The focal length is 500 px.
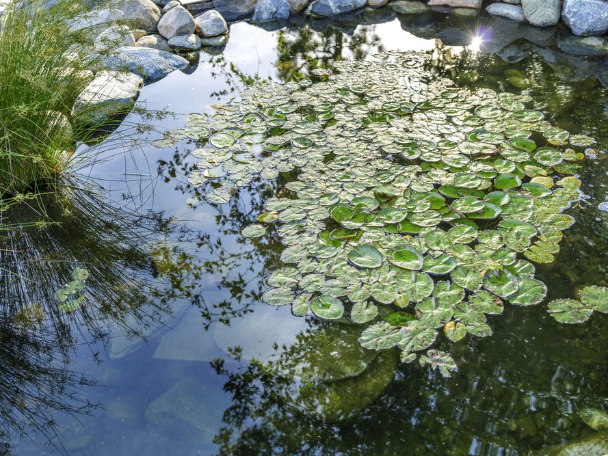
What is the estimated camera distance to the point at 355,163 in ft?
11.0

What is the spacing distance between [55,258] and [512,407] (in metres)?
2.45

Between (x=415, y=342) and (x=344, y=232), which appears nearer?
(x=415, y=342)

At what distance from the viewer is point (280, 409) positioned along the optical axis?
7.01ft

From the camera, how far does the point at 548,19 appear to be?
5245 mm

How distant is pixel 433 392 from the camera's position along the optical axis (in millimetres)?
2152

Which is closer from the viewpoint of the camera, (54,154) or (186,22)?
(54,154)

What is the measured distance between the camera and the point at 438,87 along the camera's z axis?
4.18m

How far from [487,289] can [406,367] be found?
0.61m

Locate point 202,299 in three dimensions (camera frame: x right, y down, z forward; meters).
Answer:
(-0.53, 0.37, 2.63)

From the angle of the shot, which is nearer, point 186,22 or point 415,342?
point 415,342

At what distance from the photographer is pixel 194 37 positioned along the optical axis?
5.33 metres

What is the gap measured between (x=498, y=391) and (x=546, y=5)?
4.55 metres

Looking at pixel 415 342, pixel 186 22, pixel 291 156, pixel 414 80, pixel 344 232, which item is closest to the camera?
pixel 415 342

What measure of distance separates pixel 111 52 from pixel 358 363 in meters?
2.62

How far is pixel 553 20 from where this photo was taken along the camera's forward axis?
17.2 ft

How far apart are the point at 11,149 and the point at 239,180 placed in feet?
4.51

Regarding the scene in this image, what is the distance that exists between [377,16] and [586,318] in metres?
4.44

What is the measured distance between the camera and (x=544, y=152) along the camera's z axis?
3.37m

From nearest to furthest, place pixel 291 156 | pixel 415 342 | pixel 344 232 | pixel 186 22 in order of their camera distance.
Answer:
pixel 415 342
pixel 344 232
pixel 291 156
pixel 186 22

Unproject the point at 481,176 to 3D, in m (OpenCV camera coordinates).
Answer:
(1.10, -0.32, 3.16)

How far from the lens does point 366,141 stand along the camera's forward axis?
11.6 ft

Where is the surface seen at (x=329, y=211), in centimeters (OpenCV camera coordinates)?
(15, -10, 299)
